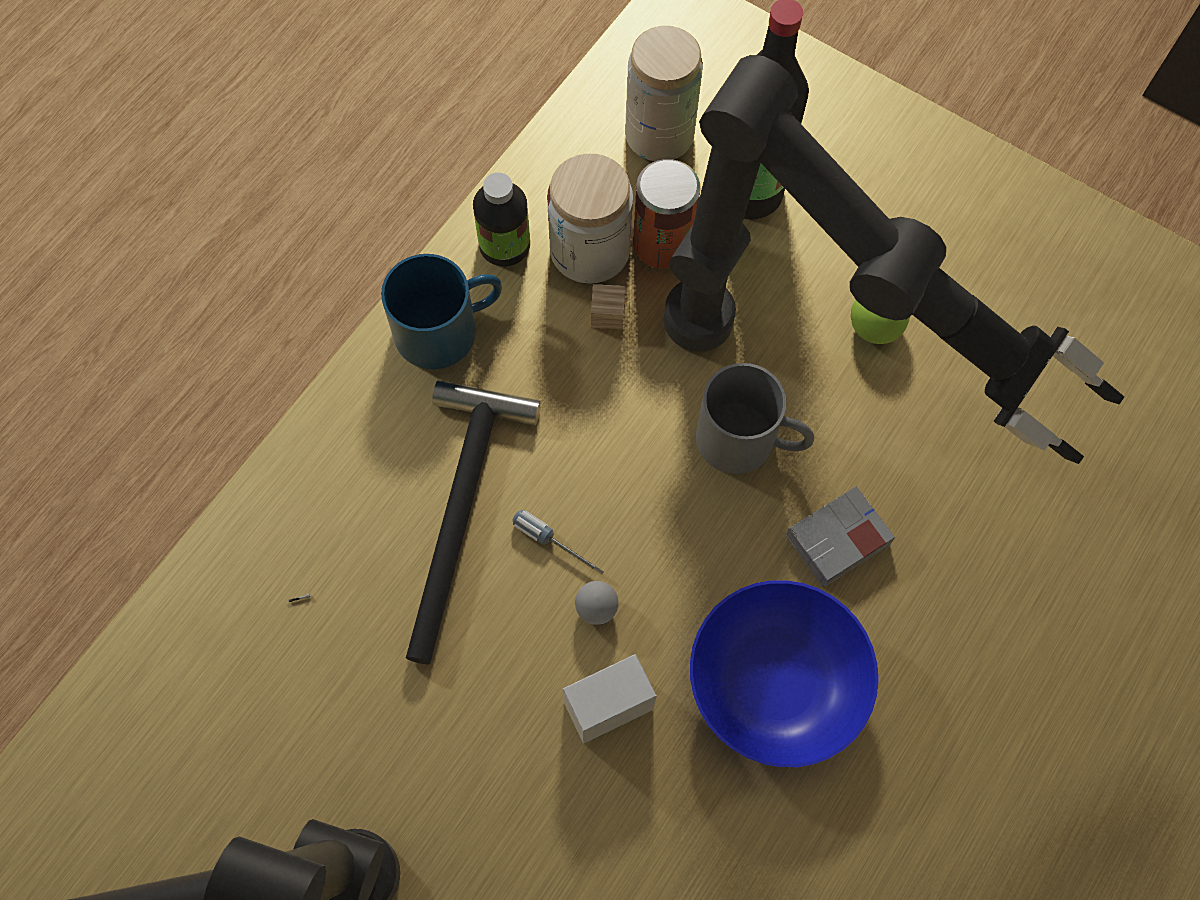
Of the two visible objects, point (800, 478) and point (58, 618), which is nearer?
point (800, 478)

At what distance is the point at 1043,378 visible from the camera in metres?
1.423

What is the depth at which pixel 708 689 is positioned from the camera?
1.273 m

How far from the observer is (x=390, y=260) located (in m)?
2.206

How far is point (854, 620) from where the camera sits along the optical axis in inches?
50.13

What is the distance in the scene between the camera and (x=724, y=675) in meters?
1.295

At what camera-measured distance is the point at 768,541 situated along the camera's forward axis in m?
1.354

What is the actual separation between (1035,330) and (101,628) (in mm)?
1438

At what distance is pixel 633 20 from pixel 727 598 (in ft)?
2.397

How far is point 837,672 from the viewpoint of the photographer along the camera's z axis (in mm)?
1293

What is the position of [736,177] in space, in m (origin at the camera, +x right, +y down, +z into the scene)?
(0.116, -0.232, 1.134)

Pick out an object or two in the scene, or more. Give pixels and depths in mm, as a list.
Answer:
- jar (663, 93): 1397 mm
- bottle (501, 220): 1386 mm

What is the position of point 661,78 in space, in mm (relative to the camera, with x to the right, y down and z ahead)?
(64, -386, 1382)

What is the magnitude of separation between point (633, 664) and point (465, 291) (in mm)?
430

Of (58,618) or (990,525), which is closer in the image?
(990,525)

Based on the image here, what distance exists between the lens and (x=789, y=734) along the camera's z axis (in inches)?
50.17

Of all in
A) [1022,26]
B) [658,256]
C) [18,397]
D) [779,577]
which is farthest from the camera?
[1022,26]

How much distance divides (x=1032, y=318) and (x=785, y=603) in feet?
1.434
